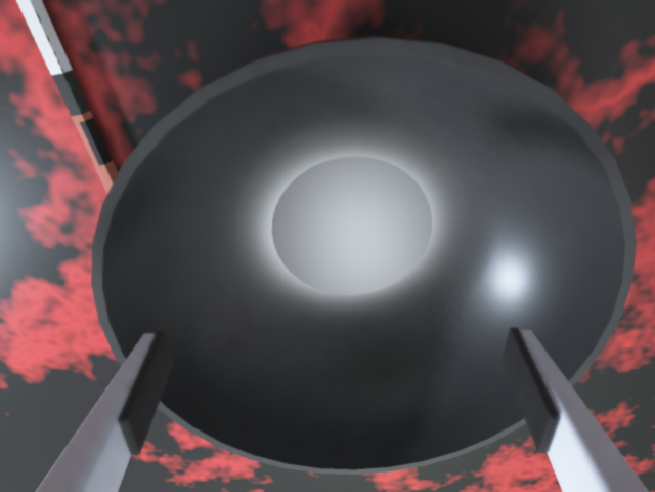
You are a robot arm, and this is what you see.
Question: Tell me the distance from the viewpoint to the bowl seen at (362, 251).
Answer: 196 millimetres.

Question: What's farther from the viewpoint: the spot at pixel (192, 145) or the spot at pixel (553, 347)?
Answer: The spot at pixel (553, 347).

Question: depth of the spot at pixel (437, 210)
Answer: 186 millimetres.

Question: How far are the bowl seen at (362, 251) and the pencil seen at (69, 88) from each other?
Answer: 118 millimetres.

